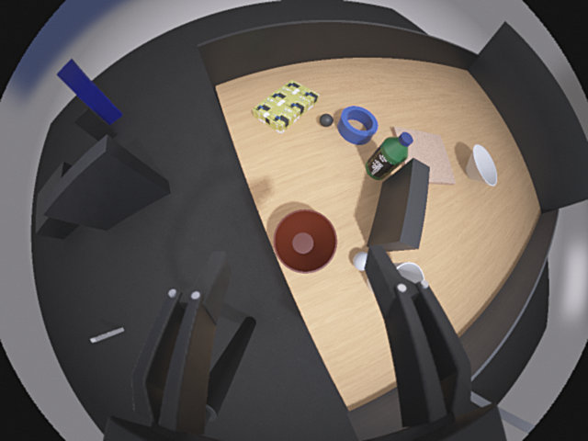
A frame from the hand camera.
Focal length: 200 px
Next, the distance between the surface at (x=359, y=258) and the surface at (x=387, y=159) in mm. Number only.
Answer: 228
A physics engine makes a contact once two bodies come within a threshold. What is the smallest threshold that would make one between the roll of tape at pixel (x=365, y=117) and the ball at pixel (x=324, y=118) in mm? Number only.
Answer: 16
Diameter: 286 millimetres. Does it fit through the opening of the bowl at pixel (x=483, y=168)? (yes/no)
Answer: no
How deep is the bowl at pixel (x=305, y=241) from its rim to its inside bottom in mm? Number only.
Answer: 60
